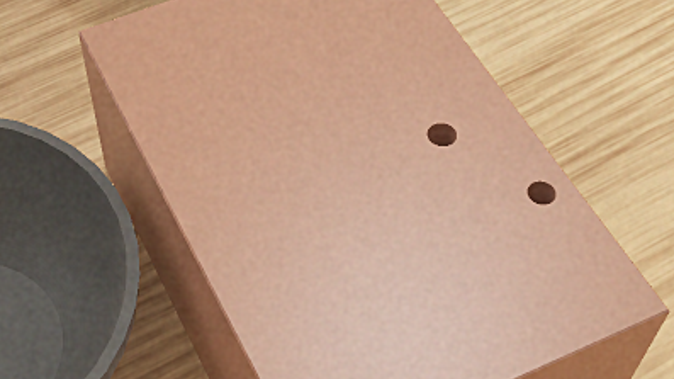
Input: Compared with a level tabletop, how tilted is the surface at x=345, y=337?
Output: 0 deg
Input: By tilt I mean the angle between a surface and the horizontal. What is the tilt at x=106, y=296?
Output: 57 deg
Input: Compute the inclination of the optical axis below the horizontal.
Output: 55 deg
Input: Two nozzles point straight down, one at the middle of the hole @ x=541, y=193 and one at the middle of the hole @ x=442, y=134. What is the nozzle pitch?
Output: 2.8cm
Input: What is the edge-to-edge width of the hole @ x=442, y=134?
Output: 0.7cm
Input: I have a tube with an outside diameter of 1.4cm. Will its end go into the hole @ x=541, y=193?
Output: Nope
